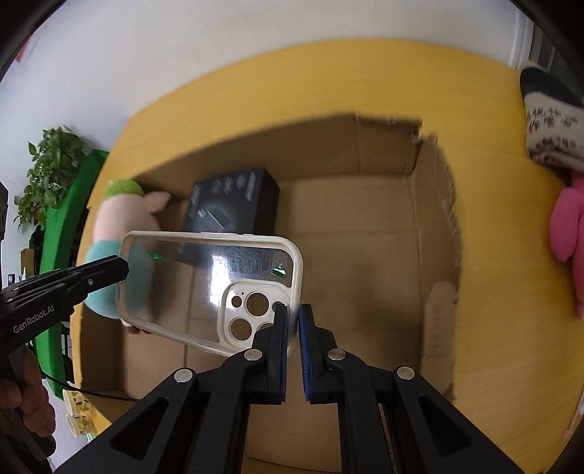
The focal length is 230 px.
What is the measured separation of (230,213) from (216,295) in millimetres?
96

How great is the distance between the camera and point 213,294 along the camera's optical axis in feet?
0.43

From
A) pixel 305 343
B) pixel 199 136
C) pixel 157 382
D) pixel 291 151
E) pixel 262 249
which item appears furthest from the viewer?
pixel 199 136

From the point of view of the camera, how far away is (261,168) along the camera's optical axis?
215mm

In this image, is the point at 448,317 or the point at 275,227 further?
the point at 275,227

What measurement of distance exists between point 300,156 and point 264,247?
11.5 cm

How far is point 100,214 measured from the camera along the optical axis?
0.20 metres

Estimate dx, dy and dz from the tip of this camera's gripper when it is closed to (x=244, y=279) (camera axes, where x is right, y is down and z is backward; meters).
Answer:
(-0.028, -0.020, -0.001)

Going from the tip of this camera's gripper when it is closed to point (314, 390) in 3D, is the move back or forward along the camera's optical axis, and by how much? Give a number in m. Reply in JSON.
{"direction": "back", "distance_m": 0.068}

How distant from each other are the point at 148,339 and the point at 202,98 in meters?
0.49

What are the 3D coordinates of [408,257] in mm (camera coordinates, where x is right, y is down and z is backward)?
(108, 7, -182)

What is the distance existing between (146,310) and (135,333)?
0.18 m

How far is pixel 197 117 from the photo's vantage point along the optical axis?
14.59 inches

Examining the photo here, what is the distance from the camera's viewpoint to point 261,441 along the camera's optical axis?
0.17 metres

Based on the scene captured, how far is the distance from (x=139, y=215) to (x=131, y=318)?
0.15 m

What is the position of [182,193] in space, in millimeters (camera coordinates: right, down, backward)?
(-141, -76, -266)

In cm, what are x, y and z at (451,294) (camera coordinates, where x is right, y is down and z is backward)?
(9.7, 2.6, -10.6)

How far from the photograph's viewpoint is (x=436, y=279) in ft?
0.43

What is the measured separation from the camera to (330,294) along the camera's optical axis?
196mm

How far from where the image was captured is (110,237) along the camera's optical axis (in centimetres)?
20.0

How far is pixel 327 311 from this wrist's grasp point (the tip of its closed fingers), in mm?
73

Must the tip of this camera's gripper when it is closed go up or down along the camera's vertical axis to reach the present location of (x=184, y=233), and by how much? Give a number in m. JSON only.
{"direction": "up", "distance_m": 0.048}

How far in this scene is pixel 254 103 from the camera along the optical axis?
0.32 meters

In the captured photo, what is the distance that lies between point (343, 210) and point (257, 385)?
7.22 inches

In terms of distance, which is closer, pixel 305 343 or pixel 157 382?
pixel 305 343

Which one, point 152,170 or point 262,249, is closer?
point 262,249

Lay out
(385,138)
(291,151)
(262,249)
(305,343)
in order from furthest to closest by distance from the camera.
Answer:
(291,151), (385,138), (262,249), (305,343)
